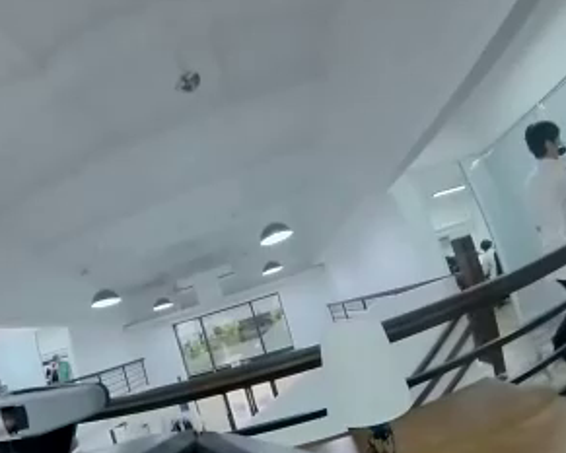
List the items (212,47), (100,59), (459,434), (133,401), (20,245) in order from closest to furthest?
(459,434) → (133,401) → (100,59) → (212,47) → (20,245)

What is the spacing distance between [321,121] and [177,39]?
7.678 feet

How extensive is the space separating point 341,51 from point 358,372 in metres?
3.530

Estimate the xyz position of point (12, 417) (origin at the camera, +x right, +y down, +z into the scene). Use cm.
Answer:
(-19.4, 13.4, 12.4)

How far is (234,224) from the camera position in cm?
556.4

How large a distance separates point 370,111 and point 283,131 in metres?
1.324

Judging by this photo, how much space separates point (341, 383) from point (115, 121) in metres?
3.328

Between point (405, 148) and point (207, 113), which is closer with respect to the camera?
point (405, 148)

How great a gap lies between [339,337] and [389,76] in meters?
2.831

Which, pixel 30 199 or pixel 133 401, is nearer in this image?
pixel 133 401

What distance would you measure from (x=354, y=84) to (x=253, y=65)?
1088 mm

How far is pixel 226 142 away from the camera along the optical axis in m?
3.896

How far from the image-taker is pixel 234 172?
4424mm

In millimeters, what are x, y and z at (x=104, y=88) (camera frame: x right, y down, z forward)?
(-1616, -1423, 2459)

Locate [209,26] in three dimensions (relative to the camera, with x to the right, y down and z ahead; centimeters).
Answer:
(-57.0, -186.0, 249.5)

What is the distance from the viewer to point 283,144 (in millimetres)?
4388

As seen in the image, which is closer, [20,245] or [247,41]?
[247,41]

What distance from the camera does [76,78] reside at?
2.231 m

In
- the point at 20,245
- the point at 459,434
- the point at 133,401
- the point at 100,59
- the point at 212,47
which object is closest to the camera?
the point at 459,434

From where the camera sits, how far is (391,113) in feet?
9.468

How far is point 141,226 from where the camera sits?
4.470 m

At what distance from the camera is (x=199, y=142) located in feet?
12.068

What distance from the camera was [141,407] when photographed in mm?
835
